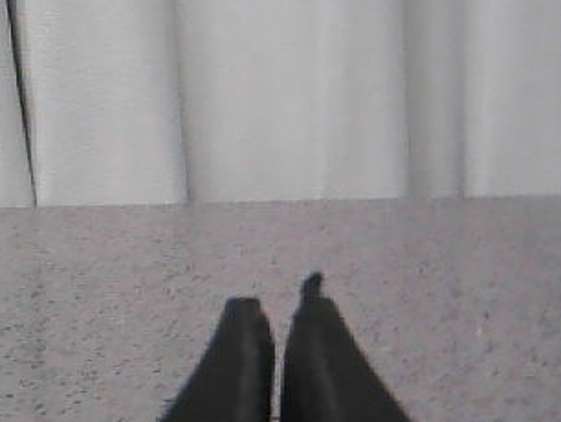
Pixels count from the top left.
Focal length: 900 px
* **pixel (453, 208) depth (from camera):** 0.62 metres
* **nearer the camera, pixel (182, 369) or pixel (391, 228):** pixel (182, 369)
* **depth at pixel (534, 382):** 0.41 metres
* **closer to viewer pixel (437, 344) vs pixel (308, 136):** pixel (437, 344)
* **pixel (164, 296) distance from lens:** 0.50 metres
